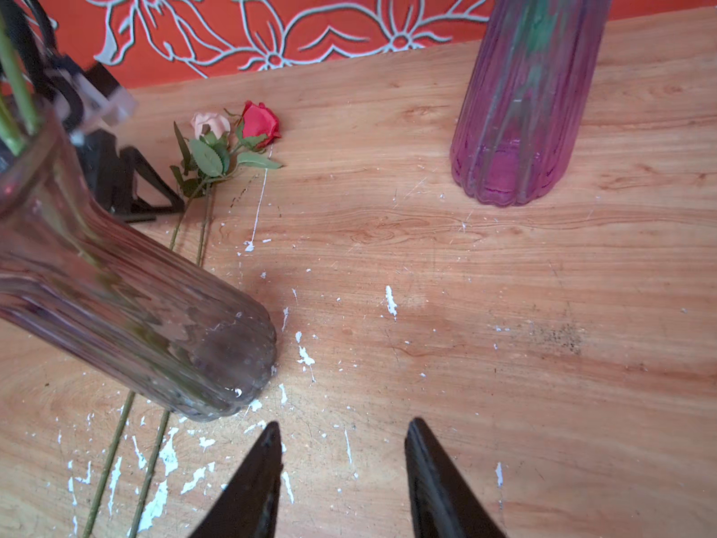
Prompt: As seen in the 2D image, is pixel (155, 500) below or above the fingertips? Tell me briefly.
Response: Pixel (155, 500) appears below the fingertips in the 2D image.

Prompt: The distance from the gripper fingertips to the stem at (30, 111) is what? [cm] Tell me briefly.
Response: Estimated at 15.7 cm.

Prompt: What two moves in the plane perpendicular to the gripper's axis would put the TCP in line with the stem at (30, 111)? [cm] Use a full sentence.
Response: It's 11.6 cm to the left and 8.3 cm up in the gripper's frame.

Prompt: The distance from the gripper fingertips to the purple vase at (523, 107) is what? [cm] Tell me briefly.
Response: Estimated at 25.3 cm.

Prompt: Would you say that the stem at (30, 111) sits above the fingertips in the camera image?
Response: Yes.

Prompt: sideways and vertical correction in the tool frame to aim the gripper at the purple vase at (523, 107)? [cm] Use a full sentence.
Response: It's 14.0 cm to the right and 8.1 cm up in the gripper's frame.

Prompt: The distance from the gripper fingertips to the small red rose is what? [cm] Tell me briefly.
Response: Estimated at 40.1 cm.

